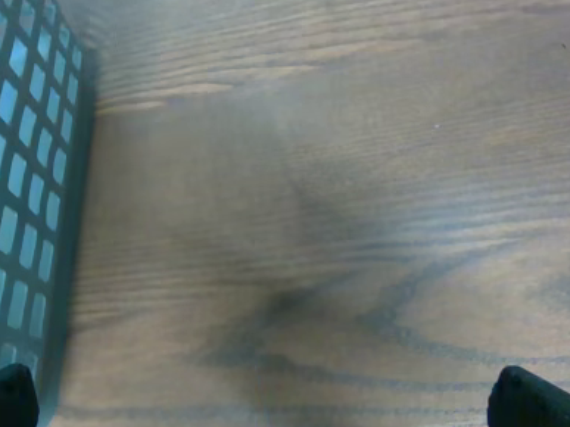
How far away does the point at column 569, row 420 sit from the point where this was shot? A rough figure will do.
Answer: ~74 millimeters
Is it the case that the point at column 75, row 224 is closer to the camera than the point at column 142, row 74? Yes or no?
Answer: yes
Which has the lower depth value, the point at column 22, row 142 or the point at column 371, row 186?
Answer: the point at column 22, row 142
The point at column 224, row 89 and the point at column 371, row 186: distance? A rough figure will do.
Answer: ~154 millimeters
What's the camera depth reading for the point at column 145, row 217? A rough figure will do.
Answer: ~361 millimeters
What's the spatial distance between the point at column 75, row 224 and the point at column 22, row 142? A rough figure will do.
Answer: ~83 millimeters
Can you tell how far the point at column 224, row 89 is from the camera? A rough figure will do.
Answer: ~405 millimeters
